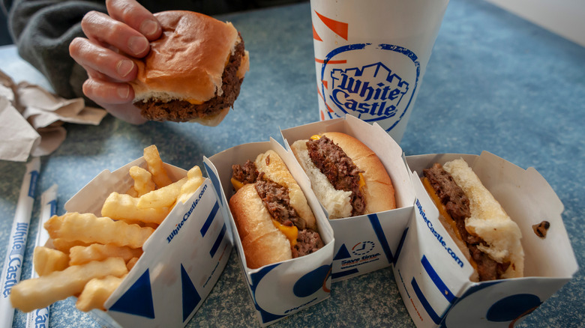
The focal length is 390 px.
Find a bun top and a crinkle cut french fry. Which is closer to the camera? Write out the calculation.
Bun top: at (489, 220), depth ≈ 20.7 cm
Crinkle cut french fry: at (61, 283), depth ≈ 17.8 cm
Compare the depths: 17.8 < 20.7
Answer: crinkle cut french fry
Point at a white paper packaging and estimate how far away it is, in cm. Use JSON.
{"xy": [285, 275], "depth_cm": 19.9}
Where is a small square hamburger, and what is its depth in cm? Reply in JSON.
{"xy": [190, 70], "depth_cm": 24.9}
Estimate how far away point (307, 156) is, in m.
0.263
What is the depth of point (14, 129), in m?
0.332
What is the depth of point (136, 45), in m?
0.260
